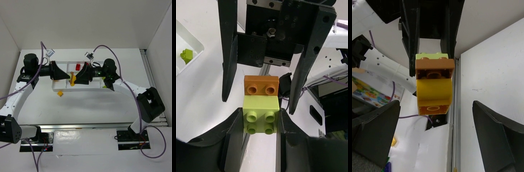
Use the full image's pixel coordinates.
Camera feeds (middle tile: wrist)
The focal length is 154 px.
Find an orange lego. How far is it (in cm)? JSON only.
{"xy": [260, 85], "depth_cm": 14.2}
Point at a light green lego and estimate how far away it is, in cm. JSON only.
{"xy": [260, 117], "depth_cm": 11.7}
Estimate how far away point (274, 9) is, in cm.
18.4
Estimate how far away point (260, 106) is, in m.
0.134
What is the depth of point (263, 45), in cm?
21.1
